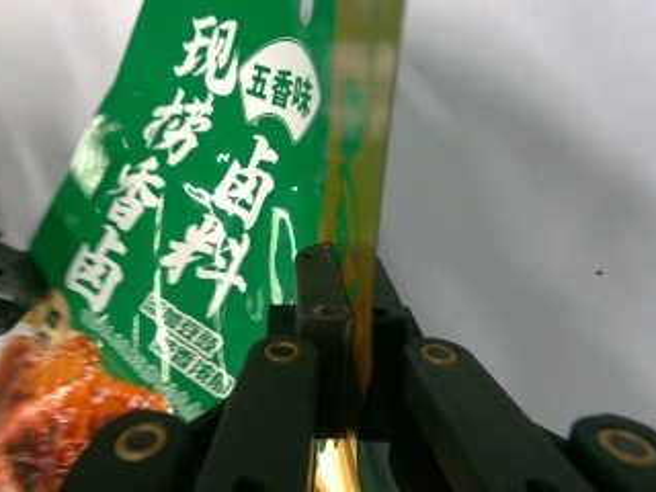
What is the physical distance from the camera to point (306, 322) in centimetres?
7.5

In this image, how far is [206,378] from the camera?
112mm

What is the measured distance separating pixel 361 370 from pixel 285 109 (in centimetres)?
7.6

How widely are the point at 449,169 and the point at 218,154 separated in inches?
2.60

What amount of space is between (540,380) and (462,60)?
0.295 feet

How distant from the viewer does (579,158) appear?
4.74 inches

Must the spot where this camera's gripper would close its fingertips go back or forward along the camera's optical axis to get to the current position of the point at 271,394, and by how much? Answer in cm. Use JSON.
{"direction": "back", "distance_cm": 5.4}

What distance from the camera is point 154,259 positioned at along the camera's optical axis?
0.419ft

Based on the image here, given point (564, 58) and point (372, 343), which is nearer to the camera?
point (372, 343)

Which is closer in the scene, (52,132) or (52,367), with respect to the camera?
(52,367)

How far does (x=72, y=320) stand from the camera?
5.40 inches

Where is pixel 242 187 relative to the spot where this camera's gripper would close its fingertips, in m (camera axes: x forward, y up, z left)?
(0.010, 0.023, 0.022)

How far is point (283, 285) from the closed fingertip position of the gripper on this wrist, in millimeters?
11

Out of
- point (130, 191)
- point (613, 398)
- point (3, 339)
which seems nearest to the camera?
point (613, 398)

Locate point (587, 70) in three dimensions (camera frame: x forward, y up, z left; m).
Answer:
(0.124, 0.047, -0.068)

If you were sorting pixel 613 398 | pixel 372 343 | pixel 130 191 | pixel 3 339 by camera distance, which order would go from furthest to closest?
pixel 3 339, pixel 130 191, pixel 613 398, pixel 372 343

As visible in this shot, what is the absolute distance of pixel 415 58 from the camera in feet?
0.450

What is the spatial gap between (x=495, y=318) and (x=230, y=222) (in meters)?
0.074

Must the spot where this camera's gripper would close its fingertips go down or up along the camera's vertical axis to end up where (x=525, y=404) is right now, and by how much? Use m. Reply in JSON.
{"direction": "down", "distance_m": 0.032}

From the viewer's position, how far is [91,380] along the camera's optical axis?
13.4 cm

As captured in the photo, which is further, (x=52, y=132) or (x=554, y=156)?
(x=52, y=132)

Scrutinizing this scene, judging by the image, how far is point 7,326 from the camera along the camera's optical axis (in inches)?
5.23

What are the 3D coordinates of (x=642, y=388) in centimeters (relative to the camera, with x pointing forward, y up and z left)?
(10.8, -3.3, -7.2)

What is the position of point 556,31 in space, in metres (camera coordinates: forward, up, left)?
(0.128, 0.059, -0.062)

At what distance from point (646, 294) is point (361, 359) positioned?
0.255 ft

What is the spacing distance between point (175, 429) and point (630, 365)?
105 mm

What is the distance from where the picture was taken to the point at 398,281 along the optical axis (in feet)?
0.415
